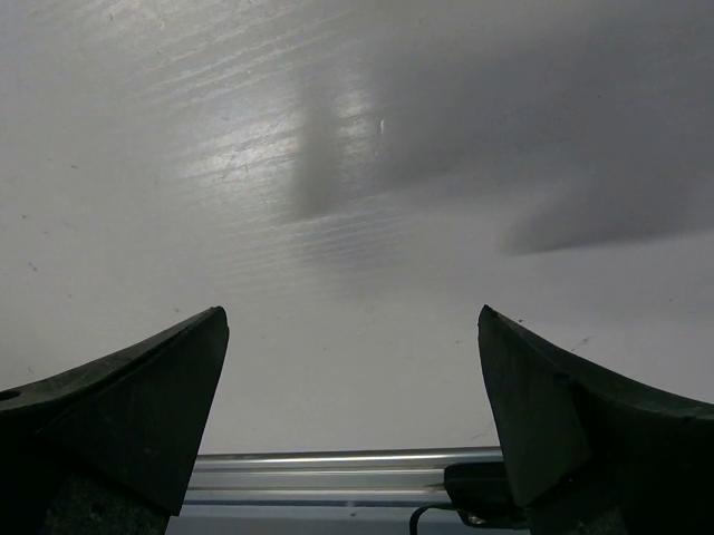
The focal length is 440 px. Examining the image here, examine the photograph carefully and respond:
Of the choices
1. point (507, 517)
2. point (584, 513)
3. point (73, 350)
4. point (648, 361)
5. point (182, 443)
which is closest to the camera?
point (584, 513)

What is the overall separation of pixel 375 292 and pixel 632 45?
0.402 feet

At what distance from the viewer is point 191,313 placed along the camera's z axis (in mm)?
219

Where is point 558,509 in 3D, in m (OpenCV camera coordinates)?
(0.039, 0.049, 0.087)

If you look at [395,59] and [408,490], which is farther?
[408,490]

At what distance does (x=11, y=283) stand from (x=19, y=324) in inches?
1.45

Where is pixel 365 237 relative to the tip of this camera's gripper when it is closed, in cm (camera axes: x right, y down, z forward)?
(0.5, -2.9, 2.3)

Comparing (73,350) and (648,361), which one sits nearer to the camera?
(648,361)

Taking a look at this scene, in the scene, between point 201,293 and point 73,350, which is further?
point 73,350

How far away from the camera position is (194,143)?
0.518 ft

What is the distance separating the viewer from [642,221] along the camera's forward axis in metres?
0.149

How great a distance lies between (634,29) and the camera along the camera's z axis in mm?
115

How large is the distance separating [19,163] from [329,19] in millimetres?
143

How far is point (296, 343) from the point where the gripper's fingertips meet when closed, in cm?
8.1

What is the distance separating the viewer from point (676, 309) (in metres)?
0.169

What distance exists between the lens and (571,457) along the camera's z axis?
3.19 inches

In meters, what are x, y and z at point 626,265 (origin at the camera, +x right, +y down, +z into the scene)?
(0.096, 0.000, 0.161)

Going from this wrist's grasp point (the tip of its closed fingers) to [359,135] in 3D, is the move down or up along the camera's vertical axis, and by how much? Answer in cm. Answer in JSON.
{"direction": "up", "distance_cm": 6.2}

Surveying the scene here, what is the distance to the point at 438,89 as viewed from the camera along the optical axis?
132mm

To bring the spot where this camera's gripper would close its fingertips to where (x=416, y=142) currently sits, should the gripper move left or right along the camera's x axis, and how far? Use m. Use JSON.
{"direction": "right", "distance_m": 0.022}

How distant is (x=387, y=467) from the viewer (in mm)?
286

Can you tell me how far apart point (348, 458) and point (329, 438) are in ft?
0.083

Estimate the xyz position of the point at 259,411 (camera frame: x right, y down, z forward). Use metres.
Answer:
(-0.066, 0.090, 0.269)

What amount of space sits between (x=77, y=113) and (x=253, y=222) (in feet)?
0.240

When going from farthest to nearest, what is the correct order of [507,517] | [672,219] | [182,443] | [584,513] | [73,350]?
[507,517] > [73,350] > [672,219] > [182,443] > [584,513]

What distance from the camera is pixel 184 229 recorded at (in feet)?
0.606

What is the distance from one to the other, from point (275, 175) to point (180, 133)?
0.119ft
